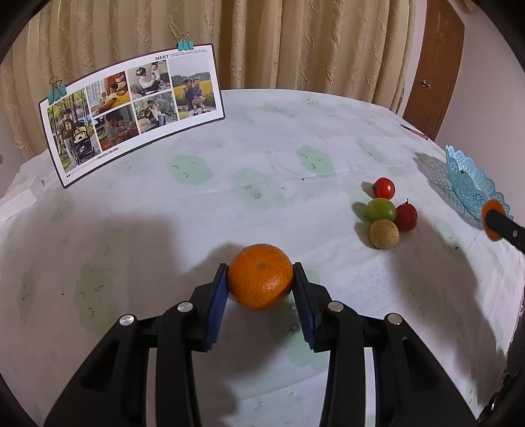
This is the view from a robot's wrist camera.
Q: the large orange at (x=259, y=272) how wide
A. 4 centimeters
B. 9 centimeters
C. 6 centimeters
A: A
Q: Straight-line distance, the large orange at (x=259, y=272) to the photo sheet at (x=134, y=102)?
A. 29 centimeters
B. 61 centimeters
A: A
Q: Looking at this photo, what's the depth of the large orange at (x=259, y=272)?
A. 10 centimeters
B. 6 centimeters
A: A
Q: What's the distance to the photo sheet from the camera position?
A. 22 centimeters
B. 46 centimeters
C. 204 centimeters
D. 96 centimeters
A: A
